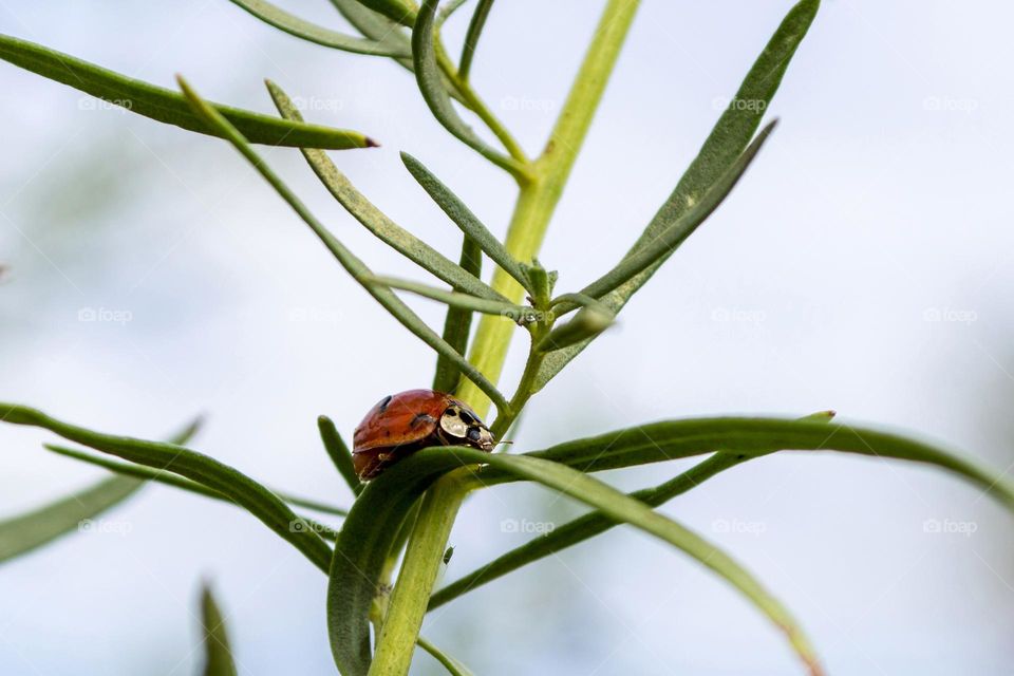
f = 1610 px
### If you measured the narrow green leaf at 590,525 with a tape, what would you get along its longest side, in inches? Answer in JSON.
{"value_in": 0.8}

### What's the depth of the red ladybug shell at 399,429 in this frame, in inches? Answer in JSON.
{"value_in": 3.0}

